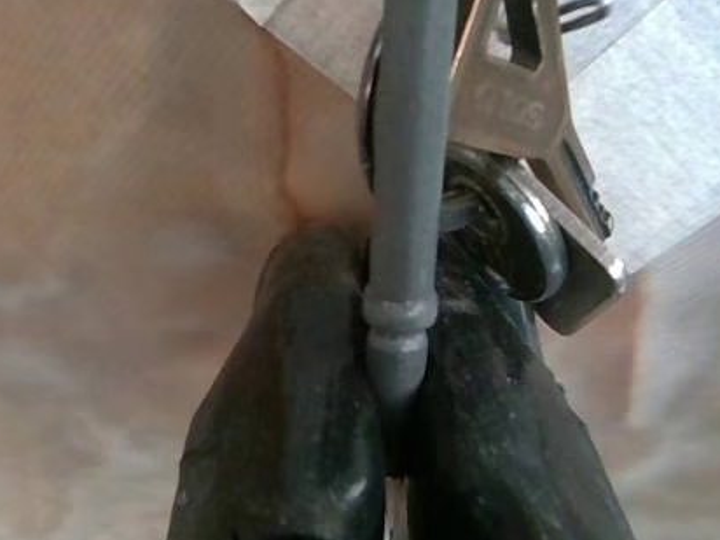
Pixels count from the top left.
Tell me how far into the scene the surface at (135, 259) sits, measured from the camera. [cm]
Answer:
11.6 centimeters
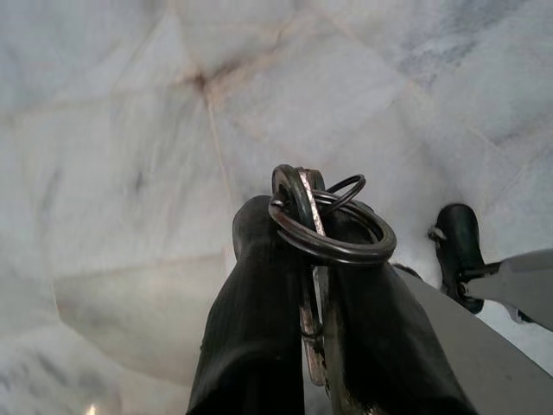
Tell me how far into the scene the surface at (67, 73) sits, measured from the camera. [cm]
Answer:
66.9 centimeters
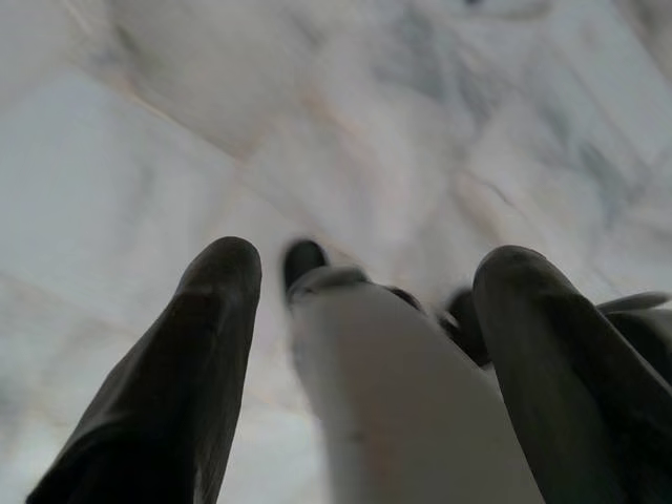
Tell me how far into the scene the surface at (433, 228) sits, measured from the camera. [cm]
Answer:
65.5 centimeters
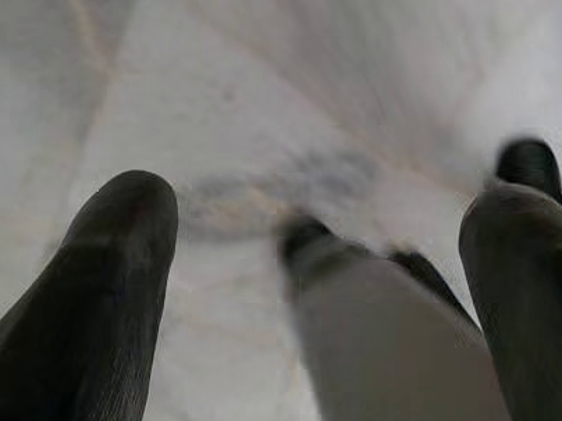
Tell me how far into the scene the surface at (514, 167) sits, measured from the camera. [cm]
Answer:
64.5 centimeters
